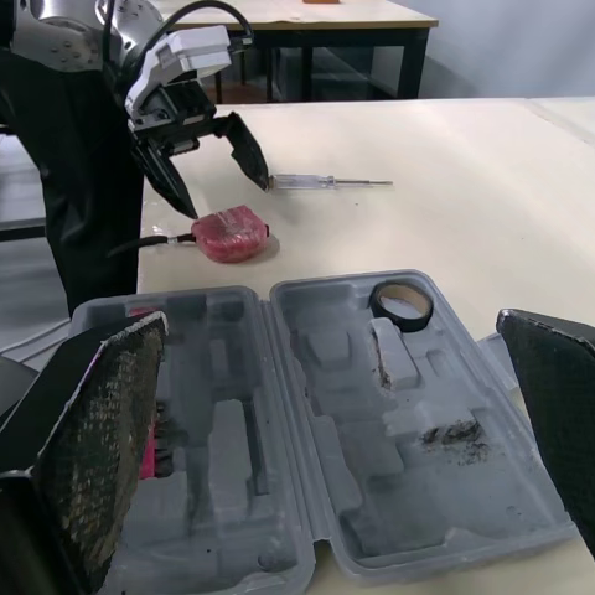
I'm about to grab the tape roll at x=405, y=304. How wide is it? Roughly 4.1 cm
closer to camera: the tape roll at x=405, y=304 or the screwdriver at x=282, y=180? The tape roll
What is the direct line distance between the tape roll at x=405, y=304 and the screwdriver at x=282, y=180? Roughly 21.8 cm
